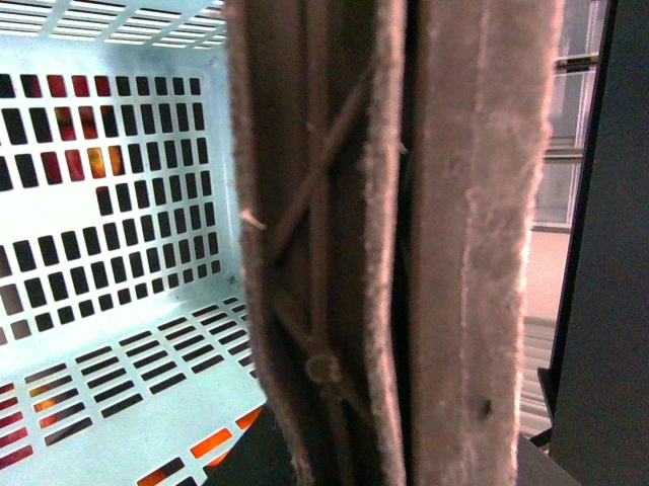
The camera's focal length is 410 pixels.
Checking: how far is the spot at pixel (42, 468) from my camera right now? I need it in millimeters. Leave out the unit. 225
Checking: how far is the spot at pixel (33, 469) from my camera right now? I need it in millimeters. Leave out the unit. 225
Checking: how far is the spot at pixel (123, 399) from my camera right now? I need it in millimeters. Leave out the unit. 266
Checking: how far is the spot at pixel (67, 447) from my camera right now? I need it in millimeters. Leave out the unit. 236
